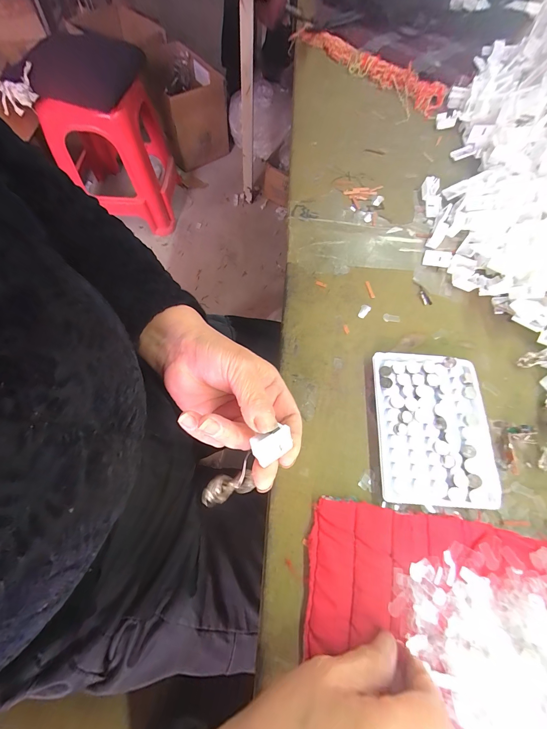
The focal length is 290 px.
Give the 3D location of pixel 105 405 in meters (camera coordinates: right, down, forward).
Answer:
(-0.099, 0.024, 0.174)

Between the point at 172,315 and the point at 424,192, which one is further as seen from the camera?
the point at 424,192

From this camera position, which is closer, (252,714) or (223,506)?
(252,714)

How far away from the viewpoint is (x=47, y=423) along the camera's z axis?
0.146 meters

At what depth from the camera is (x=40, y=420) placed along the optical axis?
14.5cm

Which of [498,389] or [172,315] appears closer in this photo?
[172,315]

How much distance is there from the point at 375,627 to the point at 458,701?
6.1 cm

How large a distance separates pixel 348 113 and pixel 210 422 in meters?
0.498

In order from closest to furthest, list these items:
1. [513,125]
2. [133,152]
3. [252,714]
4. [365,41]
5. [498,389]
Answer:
[252,714]
[498,389]
[513,125]
[365,41]
[133,152]

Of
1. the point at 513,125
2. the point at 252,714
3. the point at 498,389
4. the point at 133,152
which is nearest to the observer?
the point at 252,714

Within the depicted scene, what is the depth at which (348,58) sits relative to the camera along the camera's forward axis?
0.502 m

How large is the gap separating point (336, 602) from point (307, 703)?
0.216 ft

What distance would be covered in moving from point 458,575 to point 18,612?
269mm

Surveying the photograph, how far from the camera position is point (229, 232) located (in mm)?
1311

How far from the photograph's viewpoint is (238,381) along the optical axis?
0.674ft

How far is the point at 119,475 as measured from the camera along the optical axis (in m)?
0.180

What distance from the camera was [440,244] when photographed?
0.351 metres

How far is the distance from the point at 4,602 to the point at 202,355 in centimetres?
15.5

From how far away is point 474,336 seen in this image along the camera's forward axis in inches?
12.04

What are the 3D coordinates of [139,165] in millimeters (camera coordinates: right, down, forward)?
(-499, -741, 1094)

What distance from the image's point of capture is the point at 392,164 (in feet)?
1.318

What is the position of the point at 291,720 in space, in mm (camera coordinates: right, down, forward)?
(9, 176, 146)

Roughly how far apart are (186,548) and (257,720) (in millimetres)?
192
